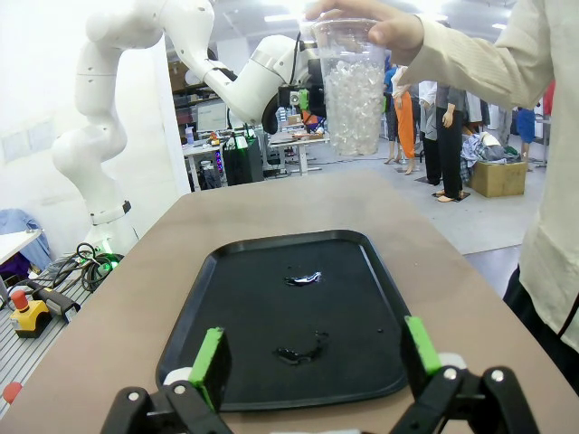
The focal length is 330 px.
> Between the point at 177,31 and the point at 106,66, what's closest to the camera?
[A] the point at 106,66
[B] the point at 177,31
B
> Where along the depth axis is the point at 52,369, counting from the camera?
[A] 0.460 meters
[B] 0.303 meters
[C] 0.697 meters
B
> What's the depth to the point at 35,351?
[A] 0.507 meters
[B] 0.335 meters
[C] 0.222 meters
[D] 0.146 meters
A
> Need the farther of the point at 71,250 and the point at 98,351 from the camera.
[A] the point at 71,250
[B] the point at 98,351
A
